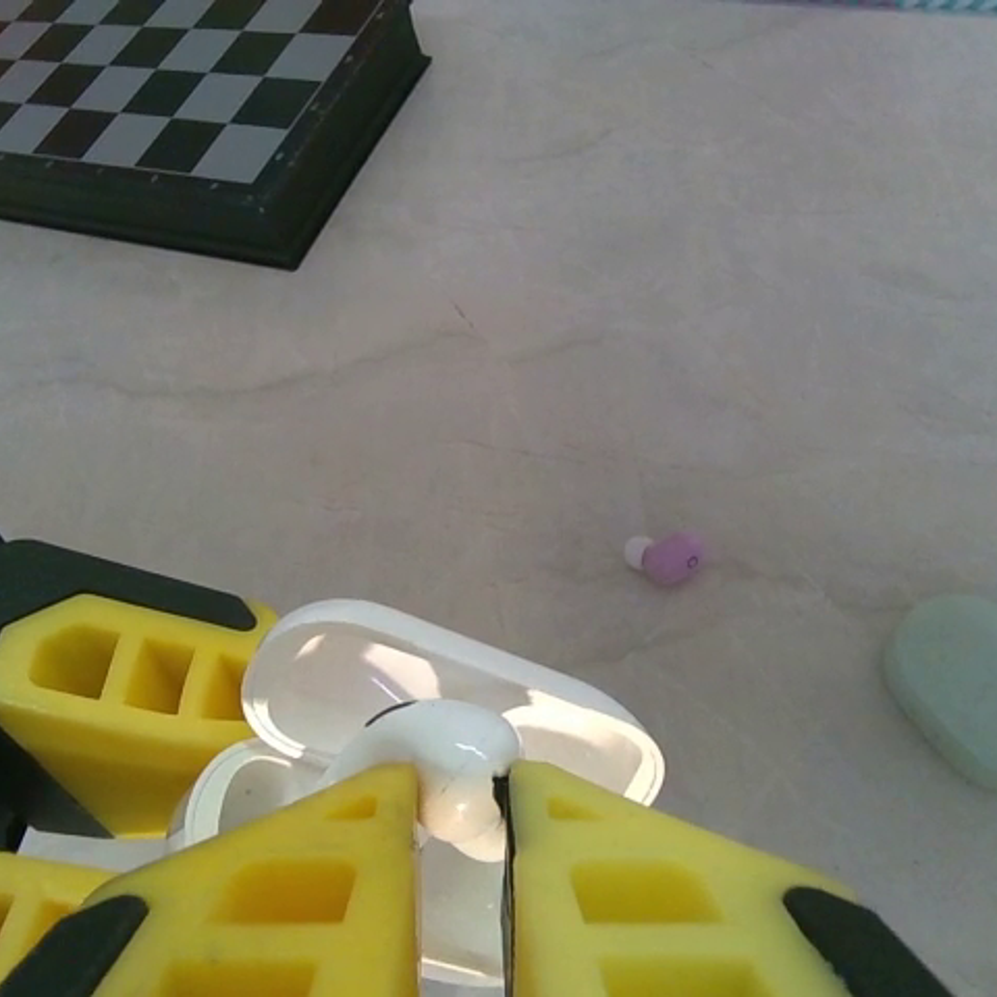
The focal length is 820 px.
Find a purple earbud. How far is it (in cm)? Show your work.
Location: (667, 557)
Opposite edges: (627, 564), (703, 556)
Span in the image = sqrt((703 - 627)**2 + (564 - 556)**2) = 76 px
Physical span ~ 2.7 cm
Depth = focal length * physical span / span in the image = 820 * 2.7 / 76 = 29.1 cm
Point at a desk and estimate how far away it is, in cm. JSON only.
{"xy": [792, 273], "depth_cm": 35.8}
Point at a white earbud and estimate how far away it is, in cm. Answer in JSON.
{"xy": [464, 744], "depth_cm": 9.1}
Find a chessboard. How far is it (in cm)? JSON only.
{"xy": [150, 106], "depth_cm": 46.2}
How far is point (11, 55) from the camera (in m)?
0.53
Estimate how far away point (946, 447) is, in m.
0.30
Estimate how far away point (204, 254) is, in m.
0.45
